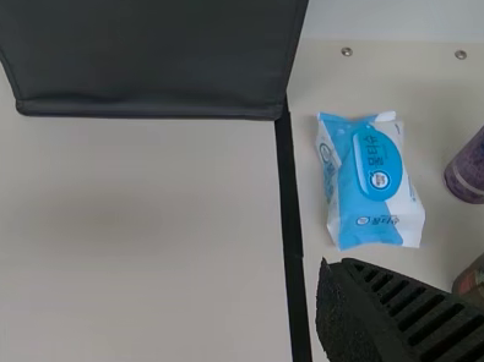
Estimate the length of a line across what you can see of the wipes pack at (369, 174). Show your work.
True span: about 12.7 cm
Endpoints: (362, 118), (379, 242)
Span in the image = sqrt((379 - 362)^2 + (242 - 118)^2) = 125 px
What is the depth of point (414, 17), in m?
0.57
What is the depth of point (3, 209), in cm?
49.0
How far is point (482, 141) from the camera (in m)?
0.45
